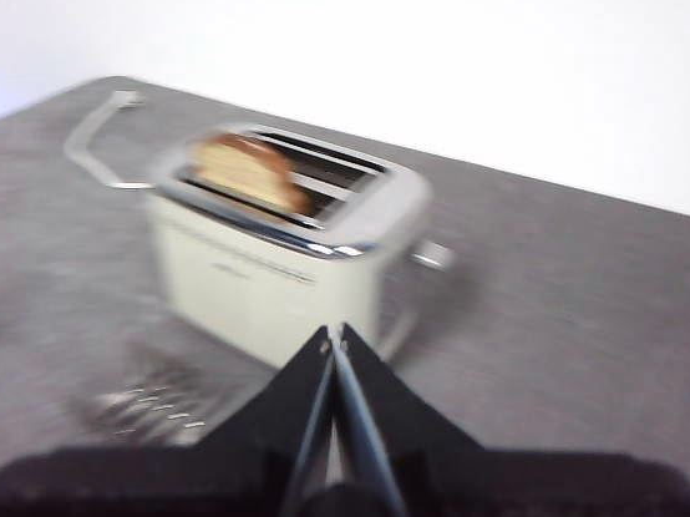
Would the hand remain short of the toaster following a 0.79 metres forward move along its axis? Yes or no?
no

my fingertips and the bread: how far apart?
approximately 0.358 metres

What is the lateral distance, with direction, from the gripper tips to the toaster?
left: 0.063 metres

